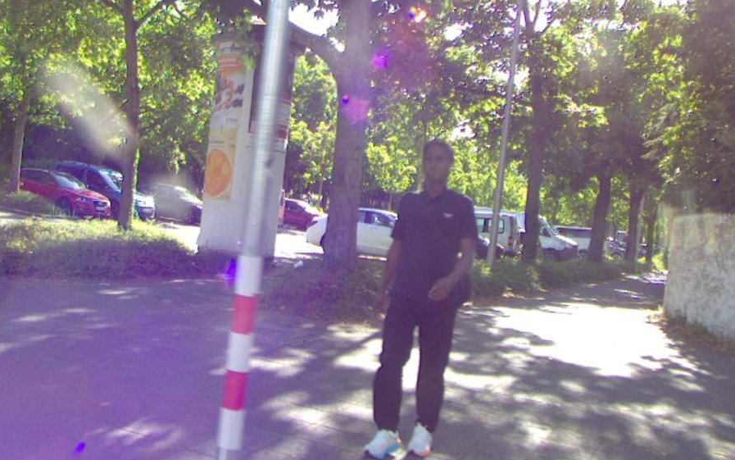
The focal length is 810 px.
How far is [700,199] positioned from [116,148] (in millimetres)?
37259

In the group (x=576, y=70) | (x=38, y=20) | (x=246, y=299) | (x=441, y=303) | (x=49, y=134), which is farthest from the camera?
(x=49, y=134)

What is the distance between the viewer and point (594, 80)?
28001 mm

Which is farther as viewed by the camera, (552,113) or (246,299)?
(552,113)

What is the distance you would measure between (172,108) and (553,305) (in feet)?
104

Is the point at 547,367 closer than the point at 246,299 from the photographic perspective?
Yes

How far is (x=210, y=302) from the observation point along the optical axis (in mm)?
9237

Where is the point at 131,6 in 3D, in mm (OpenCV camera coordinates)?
(-4354, -3975, 14388)

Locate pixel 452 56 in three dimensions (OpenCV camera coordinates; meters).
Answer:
(2.03, -4.07, 20.09)

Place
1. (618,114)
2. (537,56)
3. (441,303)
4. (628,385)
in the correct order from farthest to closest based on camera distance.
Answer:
(618,114) → (537,56) → (628,385) → (441,303)

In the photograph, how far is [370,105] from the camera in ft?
32.4

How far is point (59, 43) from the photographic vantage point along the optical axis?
52.6 feet

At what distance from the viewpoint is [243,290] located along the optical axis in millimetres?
10512

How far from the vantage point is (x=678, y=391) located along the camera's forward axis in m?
7.35

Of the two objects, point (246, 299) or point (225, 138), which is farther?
point (225, 138)

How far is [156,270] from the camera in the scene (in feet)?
36.3

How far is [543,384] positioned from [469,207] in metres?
2.94

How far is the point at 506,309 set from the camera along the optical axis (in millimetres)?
11985

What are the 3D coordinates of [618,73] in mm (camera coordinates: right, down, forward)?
(8091, -4960, 27573)

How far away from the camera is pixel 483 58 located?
17.9 meters

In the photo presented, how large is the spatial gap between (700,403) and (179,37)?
11261 mm

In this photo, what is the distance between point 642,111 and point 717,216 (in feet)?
42.7

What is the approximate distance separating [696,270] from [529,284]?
17.1ft
